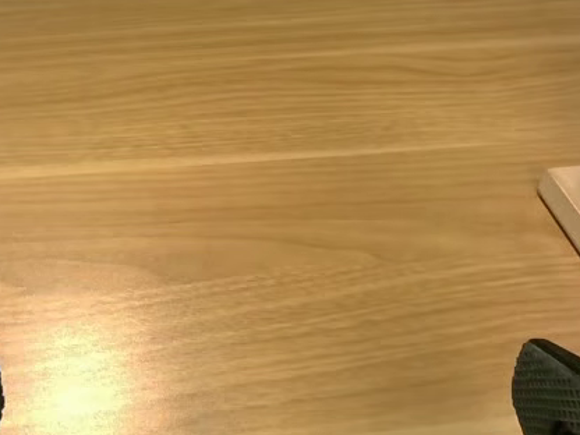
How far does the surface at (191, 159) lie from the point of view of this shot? Around 12.1 inches.
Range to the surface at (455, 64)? 15.4 inches, roughly.
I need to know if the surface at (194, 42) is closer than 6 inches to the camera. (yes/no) No.
